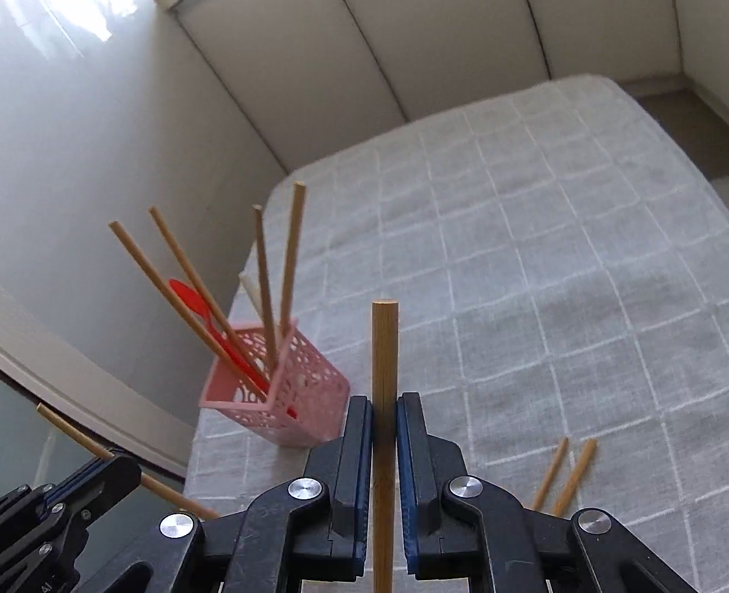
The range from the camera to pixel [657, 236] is 31.3 cm.
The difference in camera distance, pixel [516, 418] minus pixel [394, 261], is -17.1 cm.
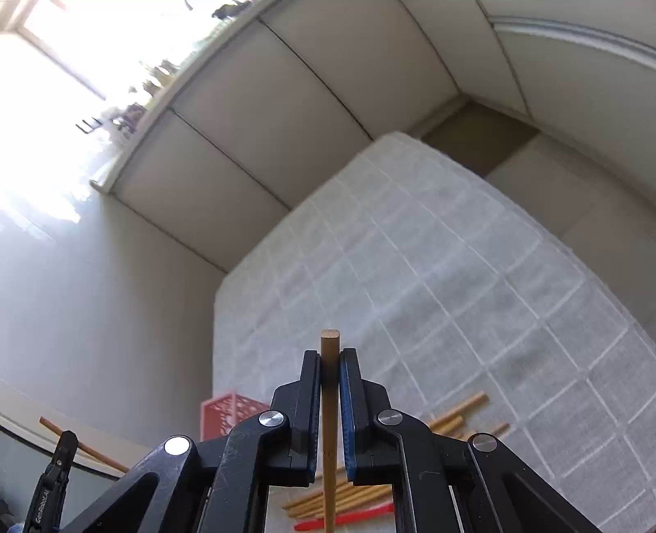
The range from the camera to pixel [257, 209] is 101.1 cm.
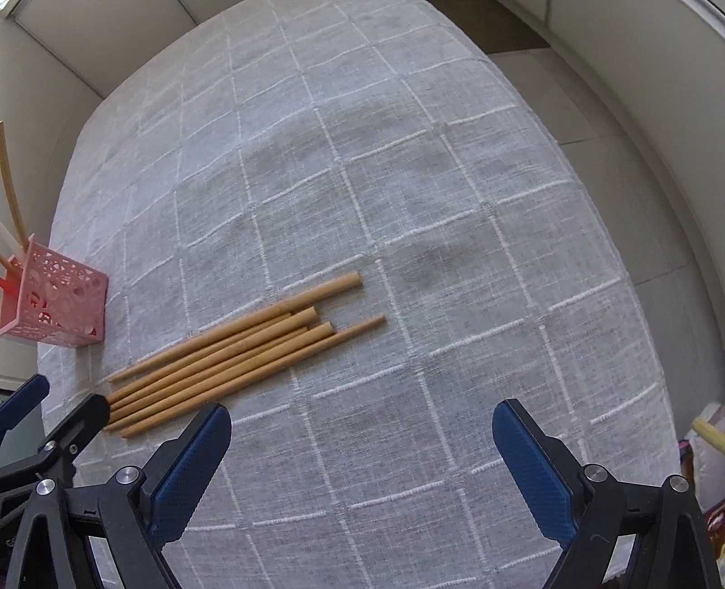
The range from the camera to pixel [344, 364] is 18.3 cm.
